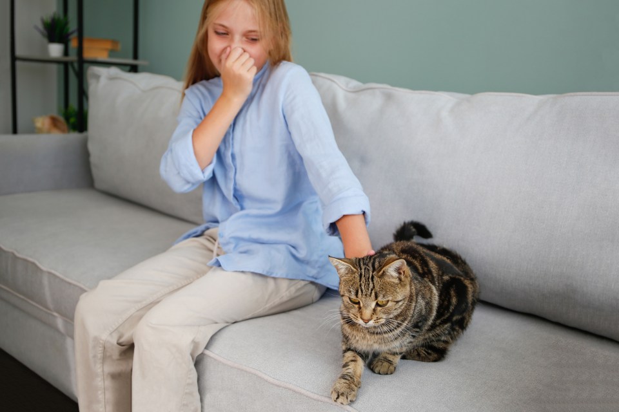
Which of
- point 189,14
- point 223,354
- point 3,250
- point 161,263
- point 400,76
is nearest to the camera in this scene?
point 223,354

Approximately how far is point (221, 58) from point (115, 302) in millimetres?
596

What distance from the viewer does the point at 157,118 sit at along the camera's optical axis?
1942 mm

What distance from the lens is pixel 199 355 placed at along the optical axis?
106cm

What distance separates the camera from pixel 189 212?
185 cm

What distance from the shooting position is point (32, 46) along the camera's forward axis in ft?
11.9

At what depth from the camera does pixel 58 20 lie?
3.11m

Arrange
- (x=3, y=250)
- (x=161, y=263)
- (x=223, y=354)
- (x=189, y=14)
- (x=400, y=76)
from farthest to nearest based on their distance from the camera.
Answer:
(x=189, y=14) → (x=400, y=76) → (x=3, y=250) → (x=161, y=263) → (x=223, y=354)

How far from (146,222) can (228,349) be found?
36.2 inches

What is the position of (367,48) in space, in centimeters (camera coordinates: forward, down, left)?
(199, -57, -21)

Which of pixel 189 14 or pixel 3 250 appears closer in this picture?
pixel 3 250

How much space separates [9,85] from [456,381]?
3617 mm

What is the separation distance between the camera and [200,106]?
1428mm

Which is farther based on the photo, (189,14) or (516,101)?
(189,14)

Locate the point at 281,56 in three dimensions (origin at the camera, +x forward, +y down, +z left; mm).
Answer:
(1330, -361, 68)

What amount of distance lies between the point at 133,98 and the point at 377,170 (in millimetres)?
1129

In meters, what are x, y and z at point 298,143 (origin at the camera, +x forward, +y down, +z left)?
(1.18, -0.14, 0.02)

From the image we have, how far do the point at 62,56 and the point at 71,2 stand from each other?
711 millimetres

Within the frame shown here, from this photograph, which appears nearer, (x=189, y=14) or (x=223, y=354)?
(x=223, y=354)

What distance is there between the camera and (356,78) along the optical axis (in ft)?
6.72

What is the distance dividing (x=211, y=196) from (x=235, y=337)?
17.6 inches

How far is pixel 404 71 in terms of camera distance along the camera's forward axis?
1893 millimetres

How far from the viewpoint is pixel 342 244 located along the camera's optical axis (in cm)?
140
